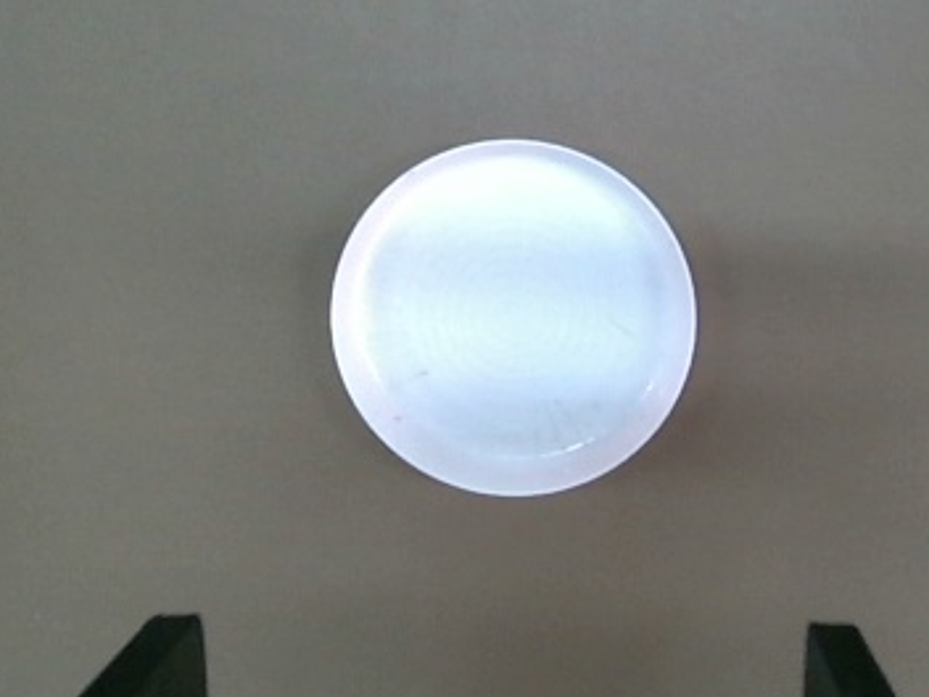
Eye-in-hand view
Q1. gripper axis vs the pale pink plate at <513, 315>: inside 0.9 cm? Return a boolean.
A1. false

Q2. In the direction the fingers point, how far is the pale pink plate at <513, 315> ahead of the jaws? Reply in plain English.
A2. Depth-wise, along the approach, the pale pink plate at <513, 315> lies in front of the fingers by 0.37 m.

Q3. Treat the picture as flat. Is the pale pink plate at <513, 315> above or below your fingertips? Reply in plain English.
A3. The pale pink plate at <513, 315> appears above the fingertips in the picture.

